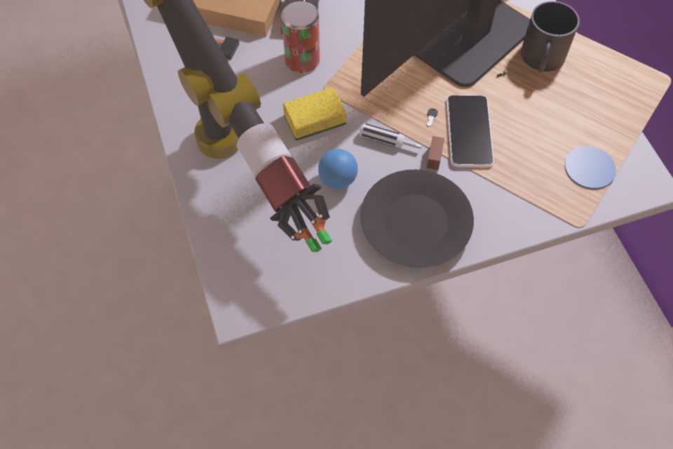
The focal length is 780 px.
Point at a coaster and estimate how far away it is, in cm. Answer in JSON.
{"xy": [590, 167], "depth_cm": 133.0}
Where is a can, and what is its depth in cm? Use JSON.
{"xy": [301, 36], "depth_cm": 135.1}
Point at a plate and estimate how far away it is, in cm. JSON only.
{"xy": [417, 218], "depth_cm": 128.2}
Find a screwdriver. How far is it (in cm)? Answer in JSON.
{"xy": [385, 136], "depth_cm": 134.1}
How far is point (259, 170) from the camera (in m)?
1.176
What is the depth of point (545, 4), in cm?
140.1
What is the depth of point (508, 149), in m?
1.353
